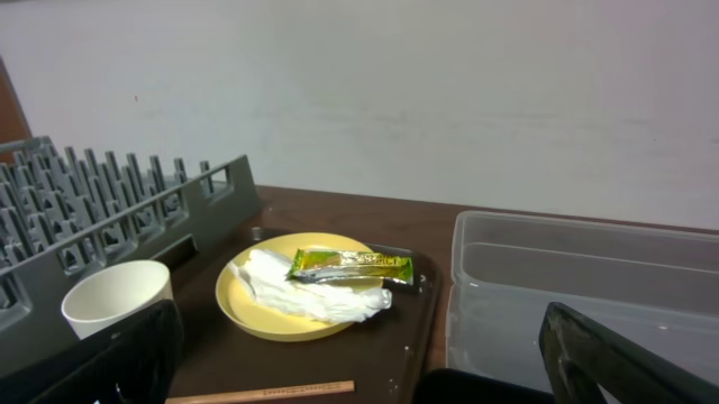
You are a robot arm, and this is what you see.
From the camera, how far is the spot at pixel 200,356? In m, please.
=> about 0.330 metres
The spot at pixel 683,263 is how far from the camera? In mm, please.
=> about 329 millimetres
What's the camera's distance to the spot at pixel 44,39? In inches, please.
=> about 29.1 inches
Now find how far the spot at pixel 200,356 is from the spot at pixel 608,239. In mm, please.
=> about 393 millimetres
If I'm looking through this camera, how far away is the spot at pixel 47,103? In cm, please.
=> about 80.5 centimetres
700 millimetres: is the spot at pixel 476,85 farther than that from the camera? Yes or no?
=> no
